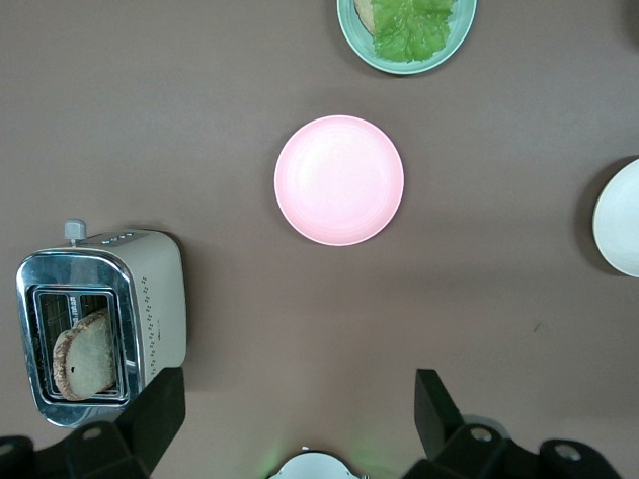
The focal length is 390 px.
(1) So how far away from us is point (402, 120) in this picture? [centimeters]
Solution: 61.2 centimeters
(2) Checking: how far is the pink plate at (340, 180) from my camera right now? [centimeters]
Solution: 62.6 centimeters
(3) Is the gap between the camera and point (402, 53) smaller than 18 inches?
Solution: Nope
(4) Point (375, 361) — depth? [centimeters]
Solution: 68.3 centimeters
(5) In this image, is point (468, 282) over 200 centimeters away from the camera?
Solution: Nope
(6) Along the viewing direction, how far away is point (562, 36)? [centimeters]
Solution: 58.1 centimeters
